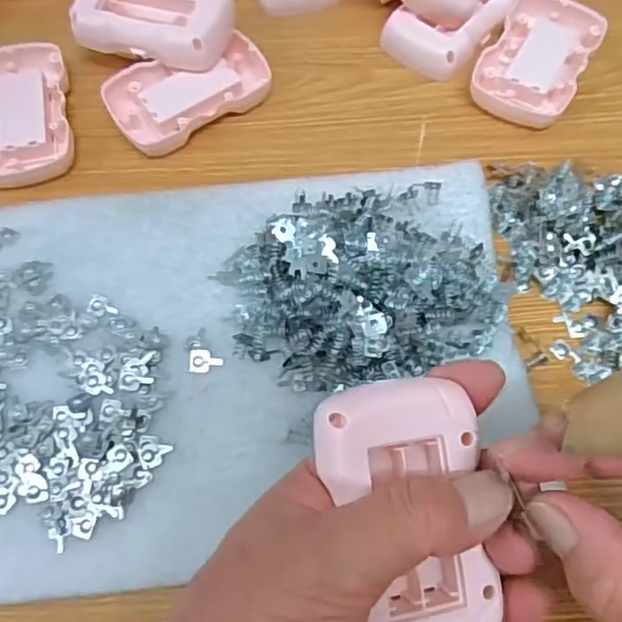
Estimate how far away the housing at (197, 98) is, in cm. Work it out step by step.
Edge pixels: (117, 126), (262, 53)
Actual size ≈ 9.2 cm
Size in the image = √((262 − 117)² + (126 − 53)²) = 162 px
Focal length ≈ 600 px
Depth = focal length × actual size ÷ size in the image = 600 × 9.2 ÷ 162 = 34.1 cm
